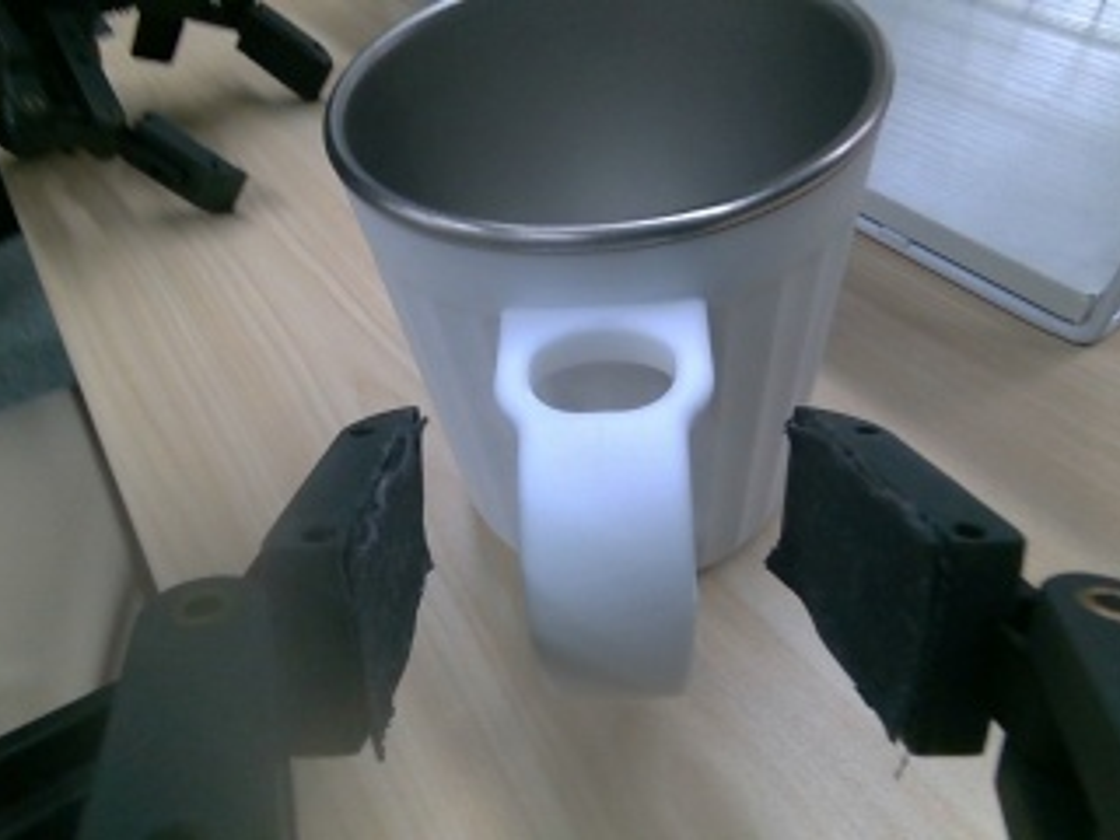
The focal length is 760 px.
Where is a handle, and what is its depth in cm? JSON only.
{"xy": [624, 537], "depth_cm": 8.0}
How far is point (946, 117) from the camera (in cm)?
24.5
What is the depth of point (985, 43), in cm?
27.0
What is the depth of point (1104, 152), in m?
0.223
